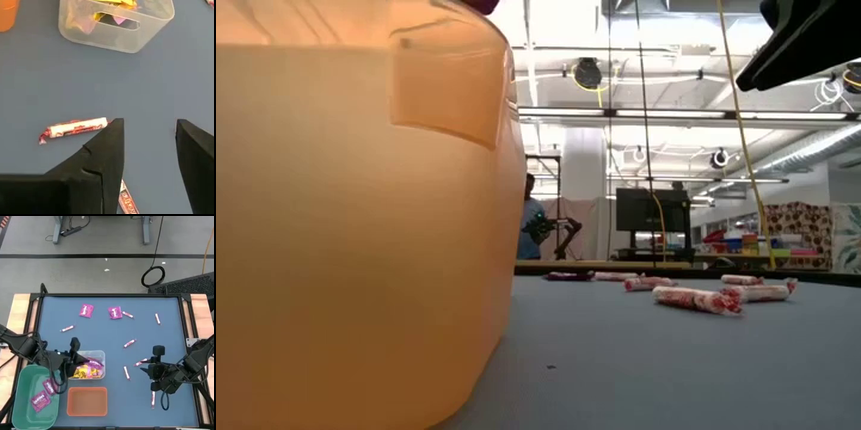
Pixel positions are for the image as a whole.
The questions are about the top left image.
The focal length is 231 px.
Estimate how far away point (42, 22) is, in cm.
30.9
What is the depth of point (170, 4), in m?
0.300
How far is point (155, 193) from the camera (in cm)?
25.7
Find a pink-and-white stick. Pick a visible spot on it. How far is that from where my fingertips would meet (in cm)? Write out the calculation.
Where the fingertips would meet: pixel (152, 126), depth: about 10.9 cm
Pink-and-white stick: pixel (76, 129), depth: about 24.8 cm
Forward = object depth - fingertip depth = 24.8 - 10.9 = 13.9 cm
Right of the fingertips: about -6.8 cm
Down from the fingertips: about 2.7 cm
Total distance = sqrt(forward^2 + right^2 + down^2) = sqrt(13.9^2 + (-6.8)^2 + 2.7^2) = 15.7 cm
